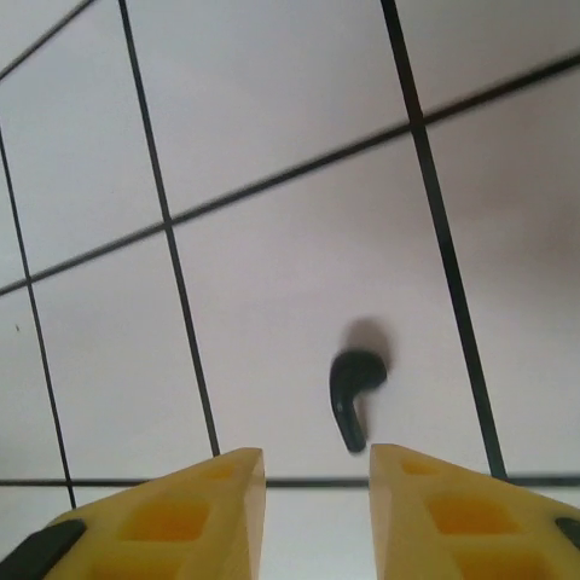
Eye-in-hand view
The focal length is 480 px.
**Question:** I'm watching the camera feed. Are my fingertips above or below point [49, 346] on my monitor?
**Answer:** below

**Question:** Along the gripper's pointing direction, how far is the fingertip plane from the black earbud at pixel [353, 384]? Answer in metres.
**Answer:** 0.046 m

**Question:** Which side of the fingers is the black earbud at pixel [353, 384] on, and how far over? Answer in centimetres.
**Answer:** 1.1 cm to the right

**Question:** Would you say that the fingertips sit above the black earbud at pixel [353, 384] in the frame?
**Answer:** no

